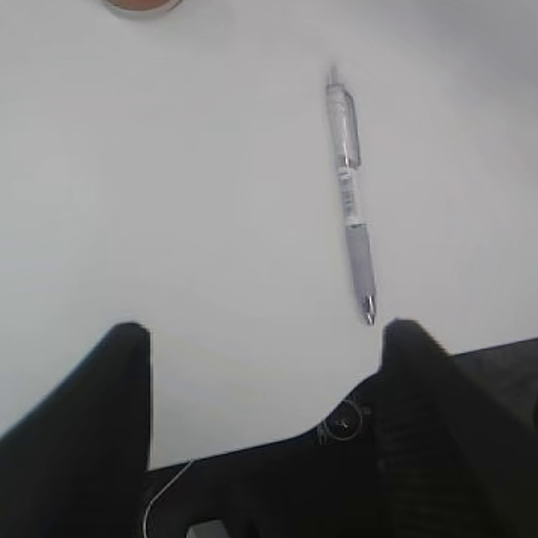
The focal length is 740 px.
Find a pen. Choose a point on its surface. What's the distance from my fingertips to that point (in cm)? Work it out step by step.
Where the fingertips would meet: at (267, 375), depth ≈ 12.0 cm
Pen: at (340, 105), depth ≈ 42.5 cm
Ahead = object depth - fingertip depth = 42.5 - 12.0 = 30.5 cm
Right of the fingertips ≈ 4.8 cm
Down from the fingertips ≈ -7.5 cm
Straight-line distance = √(ahead² + right² + down²) = √(30.5² + 4.8² + (-7.5)²) = 31.8 cm
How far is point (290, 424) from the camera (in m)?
0.390
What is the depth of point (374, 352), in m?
0.407
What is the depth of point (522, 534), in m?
0.065
